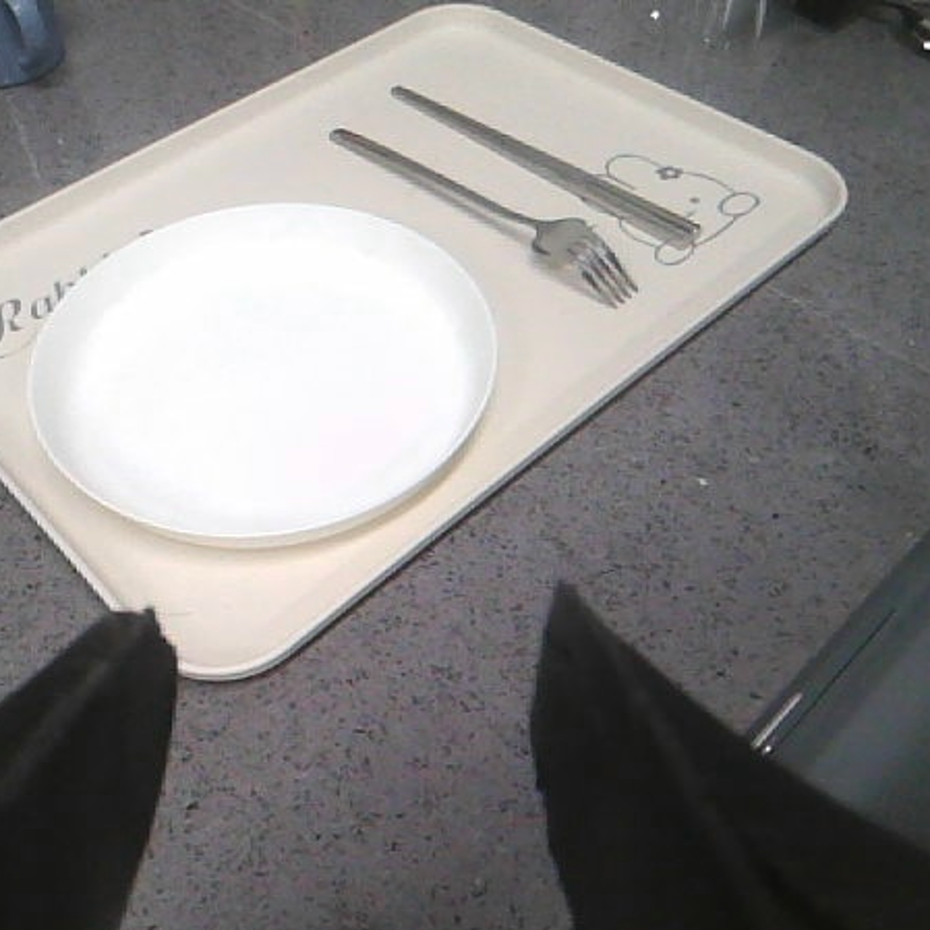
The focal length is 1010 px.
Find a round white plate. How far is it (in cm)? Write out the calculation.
Pixel: (262, 371)
Edges: (30, 373), (493, 373)
Span in the image = 493 − 30 = 463 px
True span ≈ 18.1 cm
Distance from the camera = focal length × true span ÷ span in the image = 1010 × 18.1 ÷ 463 = 39.5 cm
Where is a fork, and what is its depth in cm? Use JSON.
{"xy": [566, 239], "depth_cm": 45.0}
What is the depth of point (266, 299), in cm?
44.2
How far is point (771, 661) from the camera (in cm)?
32.5
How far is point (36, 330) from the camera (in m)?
0.45
